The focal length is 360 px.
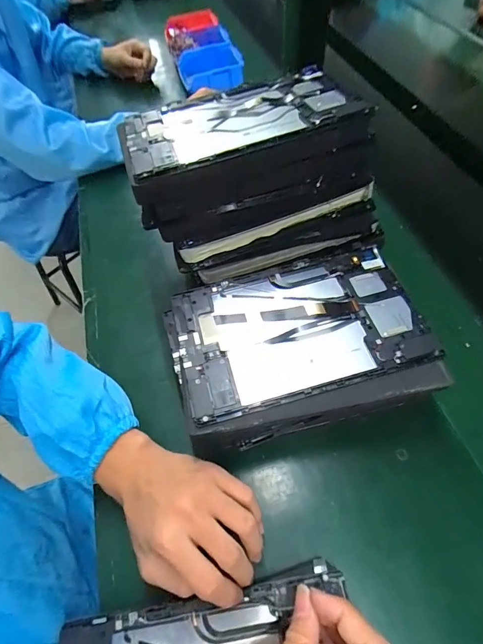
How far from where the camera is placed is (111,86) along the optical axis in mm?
997

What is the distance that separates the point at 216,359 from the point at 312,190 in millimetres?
214

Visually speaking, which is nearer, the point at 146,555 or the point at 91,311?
the point at 146,555

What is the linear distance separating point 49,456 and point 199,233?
0.876 ft

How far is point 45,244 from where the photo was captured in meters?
0.95

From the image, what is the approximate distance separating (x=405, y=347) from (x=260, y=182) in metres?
0.22

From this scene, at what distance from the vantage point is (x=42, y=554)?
33.0 centimetres

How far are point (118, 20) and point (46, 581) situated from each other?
153.7 cm

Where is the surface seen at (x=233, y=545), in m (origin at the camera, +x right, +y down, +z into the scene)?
(-0.006, 0.178, 0.287)

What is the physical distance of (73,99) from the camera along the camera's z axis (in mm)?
1134

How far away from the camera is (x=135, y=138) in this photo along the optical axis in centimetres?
37.7

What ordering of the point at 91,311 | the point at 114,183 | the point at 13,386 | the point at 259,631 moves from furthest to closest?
the point at 114,183 > the point at 91,311 > the point at 13,386 > the point at 259,631

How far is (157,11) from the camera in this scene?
139.8 centimetres

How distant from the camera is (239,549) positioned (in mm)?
288

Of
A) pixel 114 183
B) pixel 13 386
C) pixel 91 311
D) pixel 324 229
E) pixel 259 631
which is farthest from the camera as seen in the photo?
pixel 114 183

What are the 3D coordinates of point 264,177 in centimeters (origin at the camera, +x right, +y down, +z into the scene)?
(2.4, -14.8, 37.1)

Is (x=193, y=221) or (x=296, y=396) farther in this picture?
(x=193, y=221)

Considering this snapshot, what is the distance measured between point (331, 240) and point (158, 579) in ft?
1.32

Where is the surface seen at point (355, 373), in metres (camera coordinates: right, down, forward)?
(0.106, 0.048, 0.336)

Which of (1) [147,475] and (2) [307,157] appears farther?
(2) [307,157]

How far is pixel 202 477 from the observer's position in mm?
315

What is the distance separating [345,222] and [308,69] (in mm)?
186

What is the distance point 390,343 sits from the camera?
1.136ft
